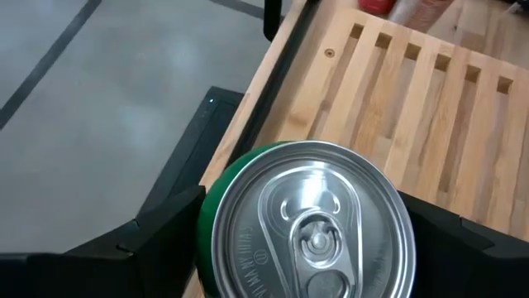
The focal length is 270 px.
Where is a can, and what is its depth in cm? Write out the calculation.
Pixel: (311, 234)
Edge pixels: (213, 218), (409, 218)
Apparent span = 409 − 213 = 196 px
True span ≈ 5.5 cm
Distance = focal length × true span / apparent span = 270 × 5.5 / 196 = 7.6 cm
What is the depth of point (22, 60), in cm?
141.2
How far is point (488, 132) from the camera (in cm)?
21.3
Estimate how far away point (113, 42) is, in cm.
145.2
